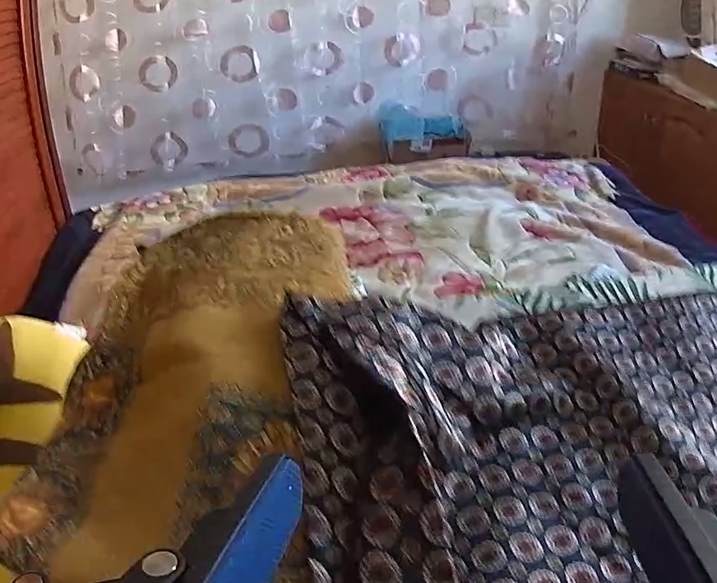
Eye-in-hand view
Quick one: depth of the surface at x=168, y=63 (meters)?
1.63

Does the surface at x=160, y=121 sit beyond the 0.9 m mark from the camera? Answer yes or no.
Yes

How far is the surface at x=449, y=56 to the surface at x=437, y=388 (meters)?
1.81

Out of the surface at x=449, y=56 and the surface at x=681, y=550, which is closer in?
surface at x=681, y=550

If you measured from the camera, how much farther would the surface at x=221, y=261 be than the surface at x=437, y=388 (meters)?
0.06

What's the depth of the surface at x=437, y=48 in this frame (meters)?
1.76

